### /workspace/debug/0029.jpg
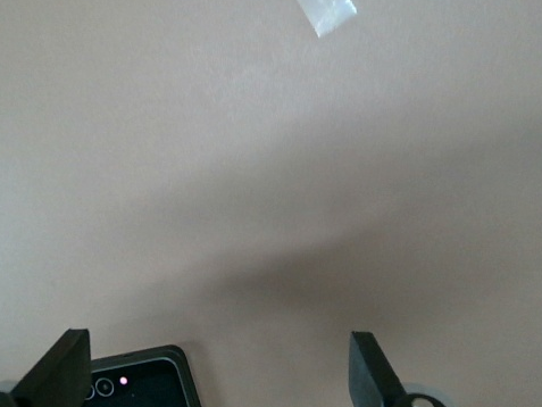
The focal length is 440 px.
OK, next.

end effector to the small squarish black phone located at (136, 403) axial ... 4 inches
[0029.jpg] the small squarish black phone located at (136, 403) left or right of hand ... left
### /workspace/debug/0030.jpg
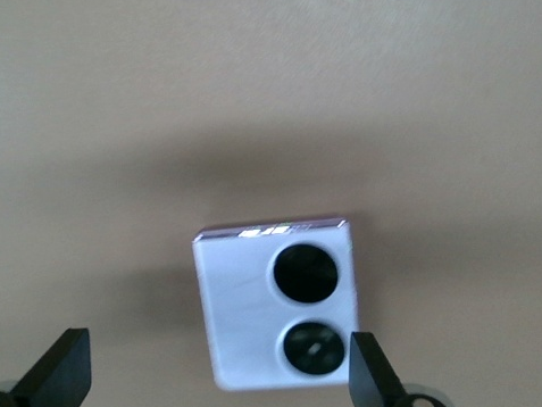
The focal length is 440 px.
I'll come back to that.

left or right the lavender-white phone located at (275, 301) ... right
